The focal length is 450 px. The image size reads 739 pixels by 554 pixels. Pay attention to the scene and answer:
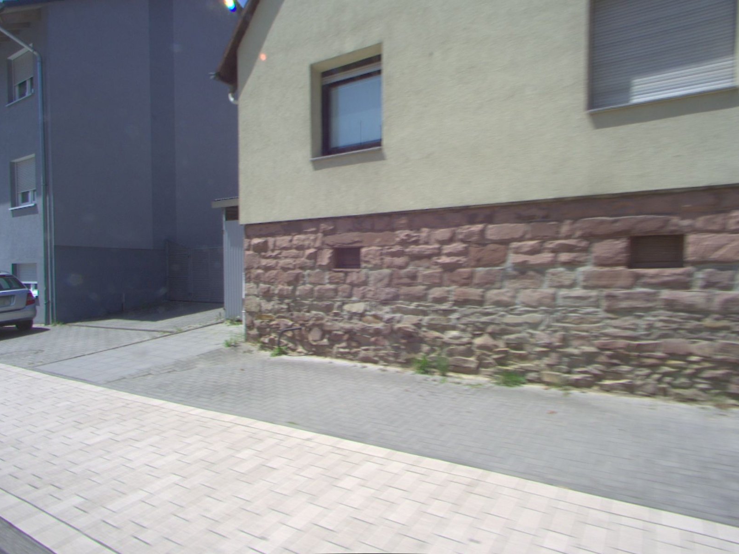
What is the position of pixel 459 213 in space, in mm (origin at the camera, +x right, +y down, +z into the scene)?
(1125, -754, 5680)

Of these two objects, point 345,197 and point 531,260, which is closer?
point 531,260

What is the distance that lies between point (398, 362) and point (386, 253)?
1444 millimetres

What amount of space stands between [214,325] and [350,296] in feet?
13.5

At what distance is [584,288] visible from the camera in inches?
194

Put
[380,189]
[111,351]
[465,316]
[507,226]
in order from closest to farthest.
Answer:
[507,226] → [465,316] → [380,189] → [111,351]

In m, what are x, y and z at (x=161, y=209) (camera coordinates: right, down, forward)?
(-6.36, -1.99, 13.88)

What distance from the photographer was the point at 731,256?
4.25 m

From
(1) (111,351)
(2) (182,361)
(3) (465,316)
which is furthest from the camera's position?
(1) (111,351)

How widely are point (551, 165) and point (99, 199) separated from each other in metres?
11.9

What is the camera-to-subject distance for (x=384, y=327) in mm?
6288

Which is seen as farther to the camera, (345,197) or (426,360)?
(345,197)

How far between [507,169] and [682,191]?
174cm

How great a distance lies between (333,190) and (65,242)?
8824mm

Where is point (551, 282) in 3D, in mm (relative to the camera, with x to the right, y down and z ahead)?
(2058, 58, 5127)

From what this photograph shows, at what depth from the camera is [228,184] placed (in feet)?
52.6

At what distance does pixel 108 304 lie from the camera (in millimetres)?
12547

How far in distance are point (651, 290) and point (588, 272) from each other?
1.99 feet

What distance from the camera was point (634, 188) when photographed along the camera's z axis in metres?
4.63

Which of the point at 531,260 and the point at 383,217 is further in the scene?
the point at 383,217

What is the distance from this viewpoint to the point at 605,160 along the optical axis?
4.75 m

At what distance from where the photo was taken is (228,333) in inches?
332

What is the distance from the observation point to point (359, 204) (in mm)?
6399
